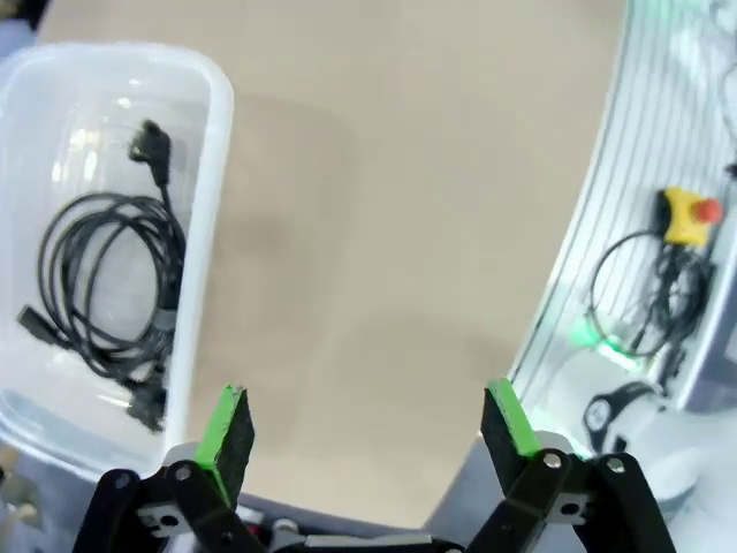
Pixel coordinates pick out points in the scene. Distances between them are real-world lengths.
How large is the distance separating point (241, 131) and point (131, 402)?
9.76 inches

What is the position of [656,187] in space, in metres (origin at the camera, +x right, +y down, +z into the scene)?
(0.462, -0.154, 0.540)

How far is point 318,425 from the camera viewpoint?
0.400 meters

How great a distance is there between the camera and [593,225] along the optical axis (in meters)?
0.542

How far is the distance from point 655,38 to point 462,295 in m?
0.581

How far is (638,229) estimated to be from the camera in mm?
552

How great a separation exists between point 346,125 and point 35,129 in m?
0.282

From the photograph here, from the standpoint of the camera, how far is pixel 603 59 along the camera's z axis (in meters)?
0.349

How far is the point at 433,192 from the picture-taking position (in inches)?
14.32

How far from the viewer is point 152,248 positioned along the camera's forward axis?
1.048 feet

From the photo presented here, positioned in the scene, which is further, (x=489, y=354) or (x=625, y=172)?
(x=625, y=172)

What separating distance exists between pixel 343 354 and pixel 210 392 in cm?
13.8

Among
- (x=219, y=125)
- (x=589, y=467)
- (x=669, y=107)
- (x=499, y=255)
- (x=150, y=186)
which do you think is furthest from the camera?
(x=669, y=107)

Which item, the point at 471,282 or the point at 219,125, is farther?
the point at 471,282

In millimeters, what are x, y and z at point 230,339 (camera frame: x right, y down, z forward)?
(-126, 51, 372)

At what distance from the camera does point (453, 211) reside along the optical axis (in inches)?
14.53

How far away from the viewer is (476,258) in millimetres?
380

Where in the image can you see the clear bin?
[220, 173]
